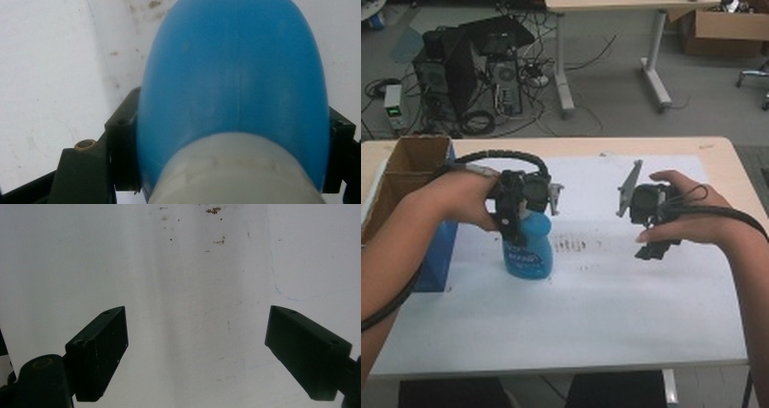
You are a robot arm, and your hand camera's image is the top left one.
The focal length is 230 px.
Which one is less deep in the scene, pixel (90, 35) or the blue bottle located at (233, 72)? The blue bottle located at (233, 72)
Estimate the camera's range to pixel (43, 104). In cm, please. About 25.2 centimeters
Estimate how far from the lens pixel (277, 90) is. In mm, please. About 69 millimeters
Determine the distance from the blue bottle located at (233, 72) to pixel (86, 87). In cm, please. About 20.2 centimeters
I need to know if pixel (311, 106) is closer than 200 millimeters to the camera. Yes
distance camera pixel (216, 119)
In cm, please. About 6.8 centimeters
